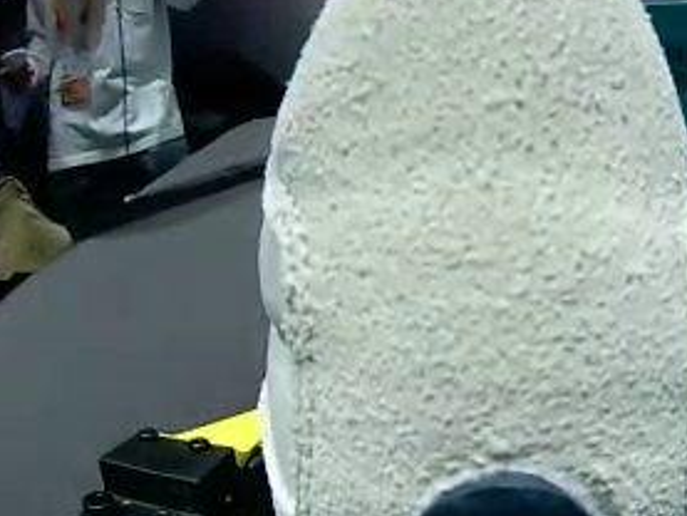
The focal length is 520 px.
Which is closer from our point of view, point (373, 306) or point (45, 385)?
point (373, 306)

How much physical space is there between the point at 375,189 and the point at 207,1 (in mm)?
2808

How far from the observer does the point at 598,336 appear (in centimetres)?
5.8

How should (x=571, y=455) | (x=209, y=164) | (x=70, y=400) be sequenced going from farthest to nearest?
(x=209, y=164) > (x=70, y=400) > (x=571, y=455)

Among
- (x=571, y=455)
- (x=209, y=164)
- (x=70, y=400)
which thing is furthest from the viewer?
(x=209, y=164)

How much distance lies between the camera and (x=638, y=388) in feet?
0.188

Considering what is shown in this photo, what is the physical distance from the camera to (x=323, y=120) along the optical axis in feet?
0.229

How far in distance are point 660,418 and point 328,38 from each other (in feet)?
0.227

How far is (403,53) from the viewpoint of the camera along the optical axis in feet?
0.216

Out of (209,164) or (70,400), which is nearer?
(70,400)

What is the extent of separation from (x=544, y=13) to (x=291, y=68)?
2.654 m

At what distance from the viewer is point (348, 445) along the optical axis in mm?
65

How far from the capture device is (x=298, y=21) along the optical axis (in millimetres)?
2436

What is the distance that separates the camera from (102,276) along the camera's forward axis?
36.1cm

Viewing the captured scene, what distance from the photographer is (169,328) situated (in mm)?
272

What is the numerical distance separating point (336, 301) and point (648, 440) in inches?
1.76

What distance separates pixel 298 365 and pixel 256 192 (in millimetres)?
435

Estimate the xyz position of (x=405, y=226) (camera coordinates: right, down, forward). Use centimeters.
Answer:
(0.8, -0.4, 6.5)

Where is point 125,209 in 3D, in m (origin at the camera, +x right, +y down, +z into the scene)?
(-0.234, -0.046, 0.524)

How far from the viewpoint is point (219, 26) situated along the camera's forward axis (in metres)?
2.490

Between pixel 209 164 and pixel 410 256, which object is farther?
pixel 209 164

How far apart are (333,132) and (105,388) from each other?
8.28 inches

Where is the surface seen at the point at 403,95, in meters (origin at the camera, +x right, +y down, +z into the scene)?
(0.007, -0.021, 0.066)
